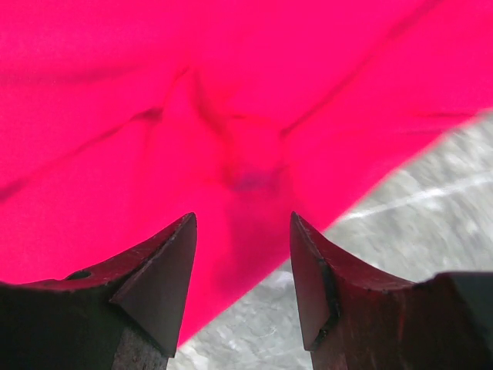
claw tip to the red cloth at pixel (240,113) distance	63 millimetres
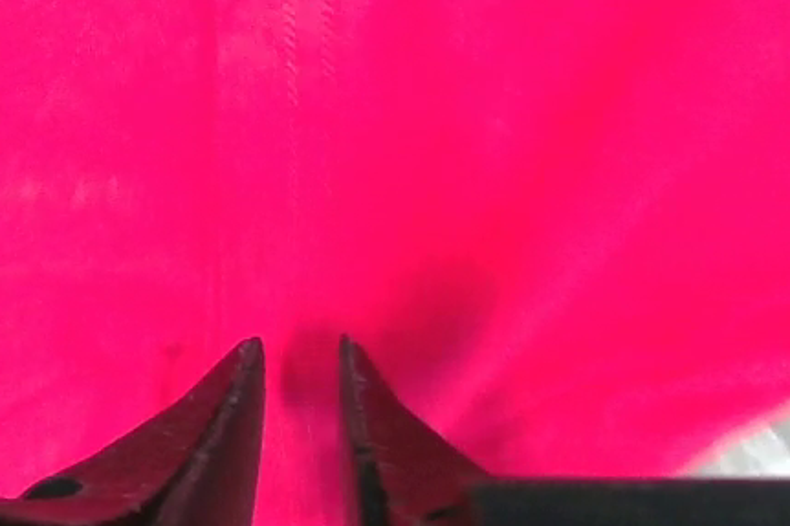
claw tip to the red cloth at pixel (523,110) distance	72 millimetres
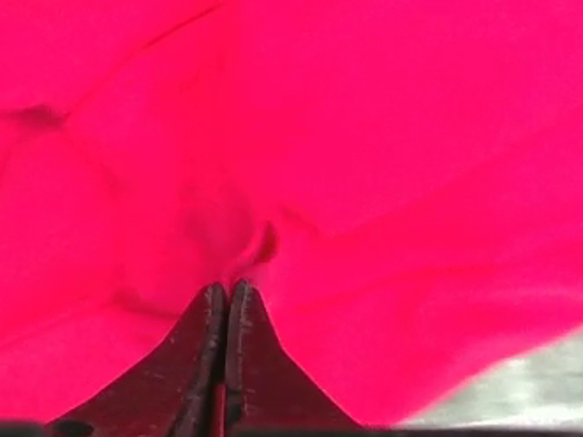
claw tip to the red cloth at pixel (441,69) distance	81 millimetres
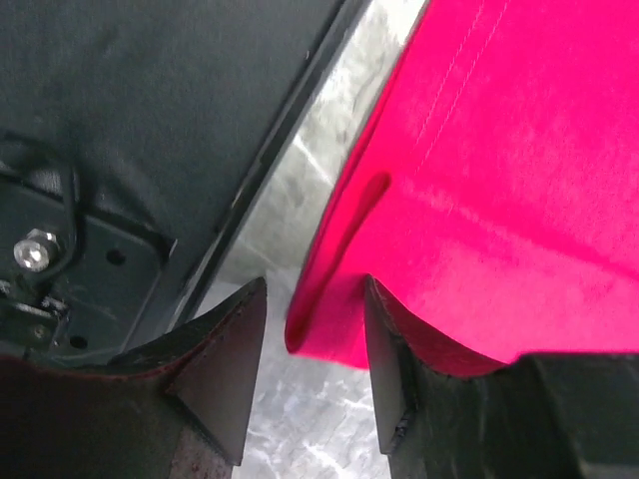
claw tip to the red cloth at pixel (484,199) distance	71 millimetres
